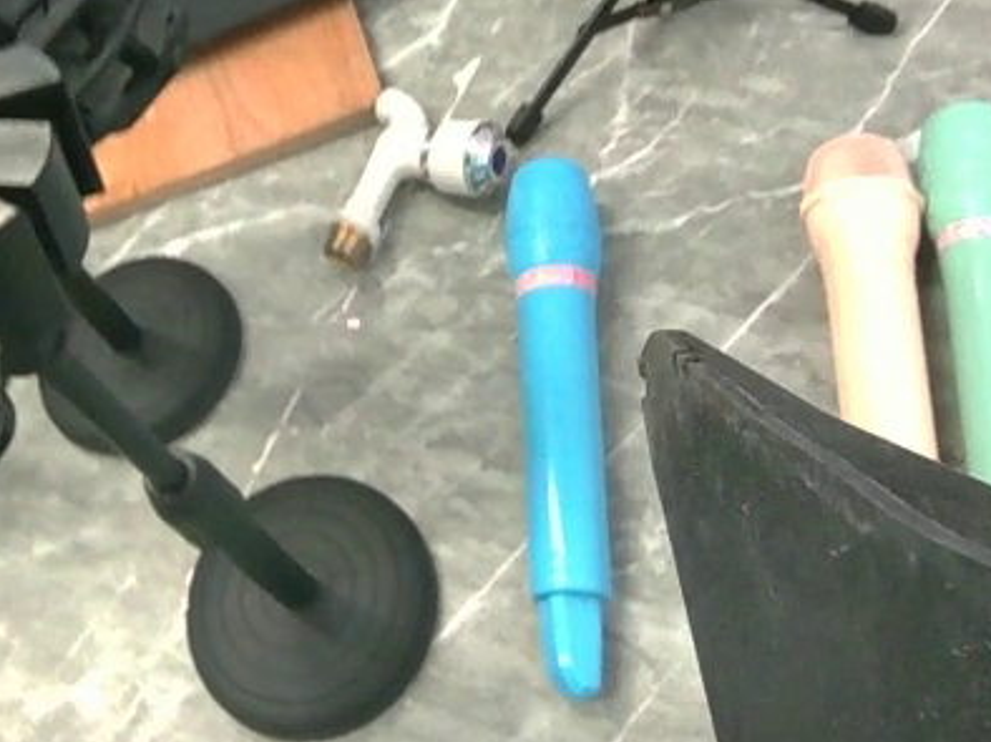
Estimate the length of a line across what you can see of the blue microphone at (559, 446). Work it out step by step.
Actual size ≈ 23.1 cm
Edge pixels: (551, 159), (567, 694)
Size in pixels = √((567 - 551)² + (694 - 159)²) = 535 px
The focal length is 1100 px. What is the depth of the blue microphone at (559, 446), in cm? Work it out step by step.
Depth = focal length · actual size / size in pixels = 1100 · 23.1 / 535 = 47.5 cm
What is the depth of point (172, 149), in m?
0.63
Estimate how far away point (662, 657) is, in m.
0.42
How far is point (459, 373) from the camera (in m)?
0.51
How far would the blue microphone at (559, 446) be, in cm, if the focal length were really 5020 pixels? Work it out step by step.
Depth = focal length · actual size / size in pixels = 5020 · 23.1 / 535 = 216.8 cm
